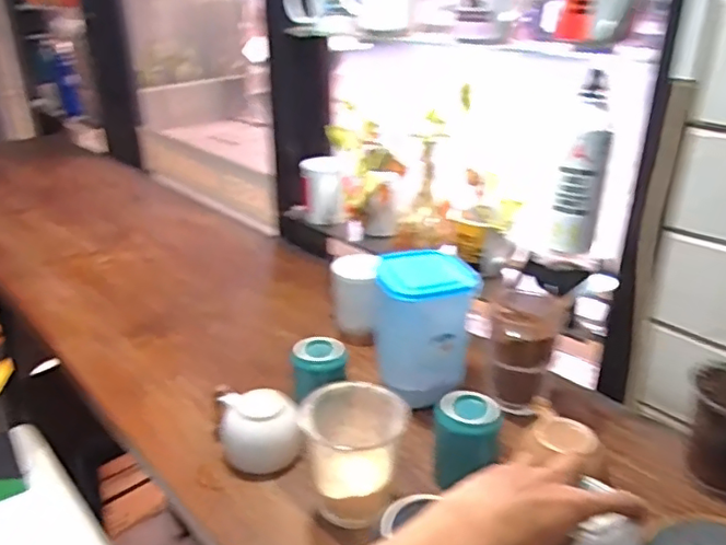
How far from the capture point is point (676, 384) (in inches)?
25.69

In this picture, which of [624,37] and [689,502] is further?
[624,37]

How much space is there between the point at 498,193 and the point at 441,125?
0.12 m

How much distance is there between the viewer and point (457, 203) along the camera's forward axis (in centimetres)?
85.4

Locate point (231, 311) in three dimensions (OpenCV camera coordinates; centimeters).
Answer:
(-19.3, 5.7, 90.5)

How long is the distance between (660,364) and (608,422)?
82 millimetres

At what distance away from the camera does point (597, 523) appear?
17.96 inches

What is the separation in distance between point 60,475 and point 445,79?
0.76 metres

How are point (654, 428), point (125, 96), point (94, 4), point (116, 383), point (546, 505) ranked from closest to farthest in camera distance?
point (546, 505), point (654, 428), point (116, 383), point (94, 4), point (125, 96)

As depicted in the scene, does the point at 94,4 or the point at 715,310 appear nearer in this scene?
the point at 715,310

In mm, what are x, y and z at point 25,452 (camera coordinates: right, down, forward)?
(-447, 238, 808)

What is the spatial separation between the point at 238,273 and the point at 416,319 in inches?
17.28

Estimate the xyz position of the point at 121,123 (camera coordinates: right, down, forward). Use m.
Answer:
(-0.654, -0.405, 1.665)

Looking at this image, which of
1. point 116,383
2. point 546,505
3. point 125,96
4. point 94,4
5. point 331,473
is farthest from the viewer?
point 125,96

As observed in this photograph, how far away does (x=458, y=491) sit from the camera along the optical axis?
40.2 centimetres

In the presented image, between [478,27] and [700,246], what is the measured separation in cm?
35.3

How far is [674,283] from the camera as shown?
0.63 m

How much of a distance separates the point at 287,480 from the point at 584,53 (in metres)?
0.54

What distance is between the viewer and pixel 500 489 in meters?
0.41

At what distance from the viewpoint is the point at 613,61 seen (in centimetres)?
66.3

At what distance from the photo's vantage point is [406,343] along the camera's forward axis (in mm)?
667

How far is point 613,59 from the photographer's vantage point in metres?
0.66

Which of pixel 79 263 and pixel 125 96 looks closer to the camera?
pixel 79 263
